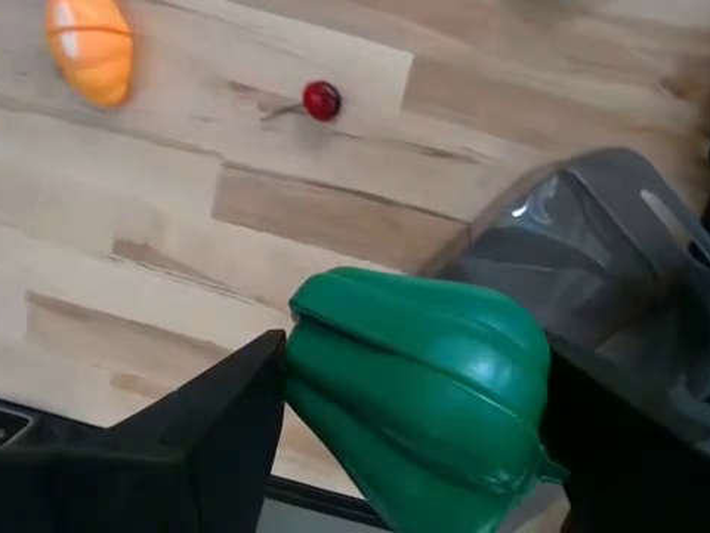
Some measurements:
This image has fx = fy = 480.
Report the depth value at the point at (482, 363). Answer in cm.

The camera is 8 centimeters from the point at (482, 363).

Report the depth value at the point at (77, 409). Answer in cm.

The camera is 37 centimeters from the point at (77, 409).

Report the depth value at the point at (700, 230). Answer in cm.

The camera is 22 centimeters from the point at (700, 230).

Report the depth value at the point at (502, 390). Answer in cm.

The camera is 8 centimeters from the point at (502, 390).

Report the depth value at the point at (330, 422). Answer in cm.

The camera is 9 centimeters from the point at (330, 422).

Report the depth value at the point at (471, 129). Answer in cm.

The camera is 30 centimeters from the point at (471, 129).

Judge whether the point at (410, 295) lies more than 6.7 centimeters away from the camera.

Yes.

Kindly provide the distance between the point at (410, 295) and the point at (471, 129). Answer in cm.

approx 23 centimeters

